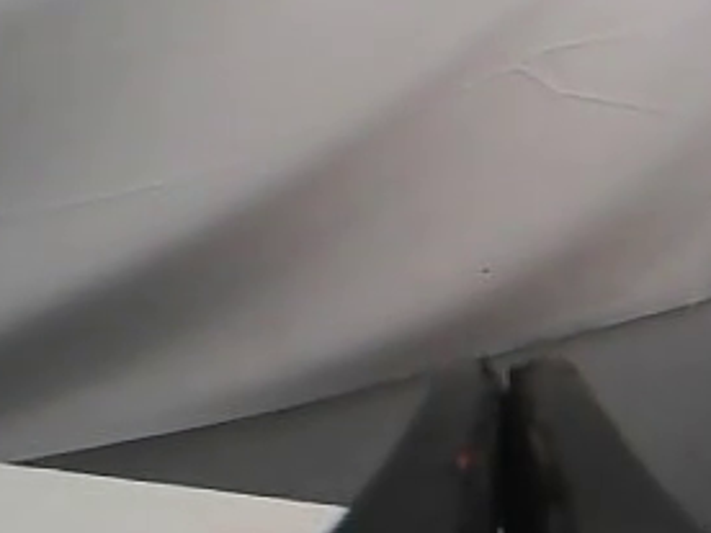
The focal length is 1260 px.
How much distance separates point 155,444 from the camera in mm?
1030

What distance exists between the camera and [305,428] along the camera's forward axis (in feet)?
3.392

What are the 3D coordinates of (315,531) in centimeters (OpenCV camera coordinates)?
(-2.1, 14.5, 72.0)

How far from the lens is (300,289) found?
98.8 cm

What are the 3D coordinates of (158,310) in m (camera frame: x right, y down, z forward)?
(-0.147, 0.032, 0.988)

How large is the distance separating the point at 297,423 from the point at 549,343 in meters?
0.210

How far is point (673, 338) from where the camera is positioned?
3.341 feet

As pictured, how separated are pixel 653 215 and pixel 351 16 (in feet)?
0.928

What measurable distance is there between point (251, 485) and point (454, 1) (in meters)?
0.421

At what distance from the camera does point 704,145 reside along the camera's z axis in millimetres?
959

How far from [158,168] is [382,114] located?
6.61 inches

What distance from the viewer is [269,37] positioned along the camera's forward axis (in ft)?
3.001

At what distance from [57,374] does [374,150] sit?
294 millimetres

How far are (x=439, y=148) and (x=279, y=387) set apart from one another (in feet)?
0.754

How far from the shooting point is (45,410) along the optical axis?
3.322 ft

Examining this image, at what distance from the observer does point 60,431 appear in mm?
1020

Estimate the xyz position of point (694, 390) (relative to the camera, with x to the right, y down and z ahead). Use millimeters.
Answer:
(280, 103, 1037)

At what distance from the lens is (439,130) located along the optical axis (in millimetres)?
946
